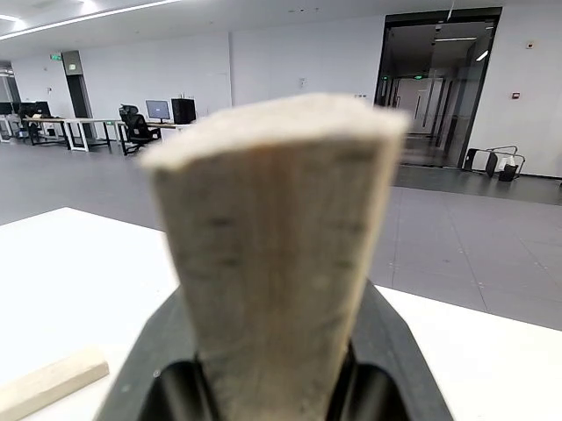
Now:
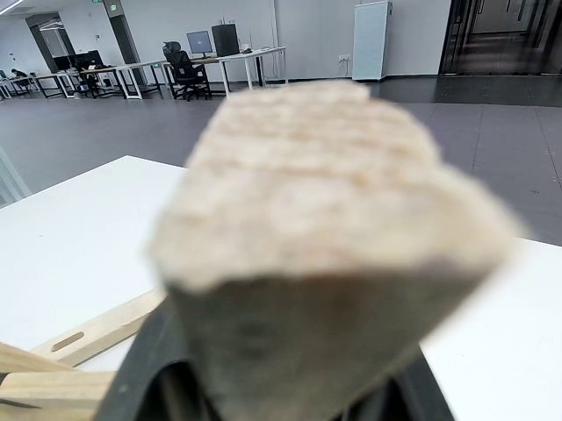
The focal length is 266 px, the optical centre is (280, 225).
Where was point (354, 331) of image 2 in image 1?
on the gripper
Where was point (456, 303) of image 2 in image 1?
on the gripper
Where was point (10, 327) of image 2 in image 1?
out of view
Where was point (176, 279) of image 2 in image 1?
on the gripper
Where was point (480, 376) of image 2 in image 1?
out of view
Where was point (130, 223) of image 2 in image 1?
[68, 280]
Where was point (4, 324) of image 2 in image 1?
out of view
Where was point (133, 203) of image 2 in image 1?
[73, 259]
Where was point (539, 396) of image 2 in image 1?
out of view
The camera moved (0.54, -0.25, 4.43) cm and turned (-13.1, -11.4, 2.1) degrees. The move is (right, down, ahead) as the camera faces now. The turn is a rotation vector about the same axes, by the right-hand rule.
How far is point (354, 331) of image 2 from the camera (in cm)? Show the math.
In image 1: it moves with the camera, so can't triangulate
Depth by eye ~ 4.4 cm
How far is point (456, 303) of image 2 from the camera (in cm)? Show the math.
In image 1: it moves with the camera, so can't triangulate
Depth by eye ~ 4.3 cm
